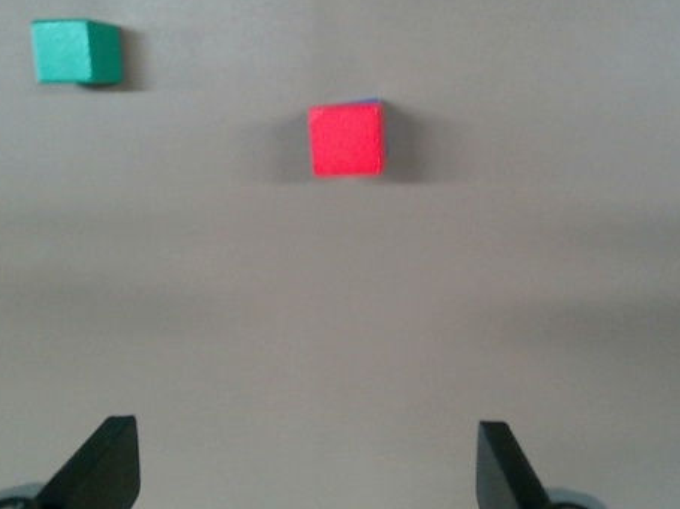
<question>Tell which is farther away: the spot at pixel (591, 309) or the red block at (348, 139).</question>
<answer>The spot at pixel (591, 309)</answer>
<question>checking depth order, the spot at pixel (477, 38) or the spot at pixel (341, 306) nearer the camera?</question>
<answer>The spot at pixel (477, 38)</answer>
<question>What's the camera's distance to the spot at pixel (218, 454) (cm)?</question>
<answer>About 60.5 cm</answer>
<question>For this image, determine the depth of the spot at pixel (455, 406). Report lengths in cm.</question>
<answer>About 55.3 cm</answer>
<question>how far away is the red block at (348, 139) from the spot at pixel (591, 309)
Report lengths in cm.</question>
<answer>About 27.3 cm</answer>
